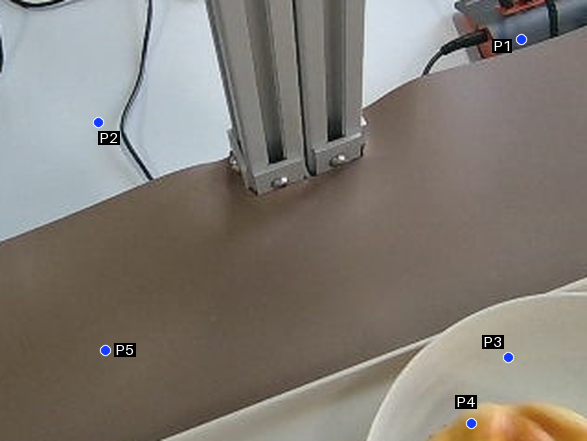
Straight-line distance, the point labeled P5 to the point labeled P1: 35cm.
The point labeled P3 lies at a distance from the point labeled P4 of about 4cm.
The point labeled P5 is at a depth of 42cm.
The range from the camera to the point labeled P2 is 60cm.
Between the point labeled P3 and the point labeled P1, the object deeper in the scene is the point labeled P1.
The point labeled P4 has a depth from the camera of 36cm.
